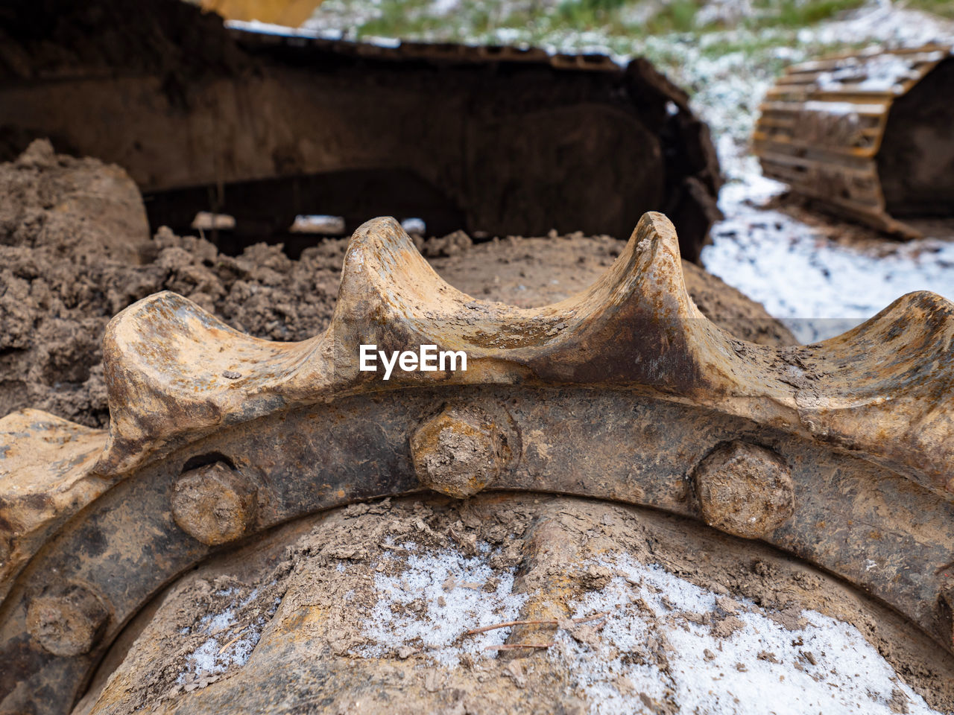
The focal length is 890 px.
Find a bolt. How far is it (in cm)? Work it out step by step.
Pixel: (744, 489)
Edges: (698, 465), (790, 516)
Apparent size = √((790 − 698)² + (516 − 465)²) = 105 px
True size ≈ 3.5 cm
Distance = focal length × true size ÷ apparent size = 890 × 3.5 ÷ 105 = 29.7 cm
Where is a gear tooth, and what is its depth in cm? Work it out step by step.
Pixel: (184, 377)
Edges: (109, 399), (320, 339)
Apparent size = √((320 − 109)² + (399 − 339)²) = 219 px
True size ≈ 7.5 cm
Distance = focal length × true size ÷ apparent size = 890 × 7.5 ÷ 219 = 30.5 cm
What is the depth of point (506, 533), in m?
0.304
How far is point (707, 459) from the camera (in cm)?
30.5
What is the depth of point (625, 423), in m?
0.306
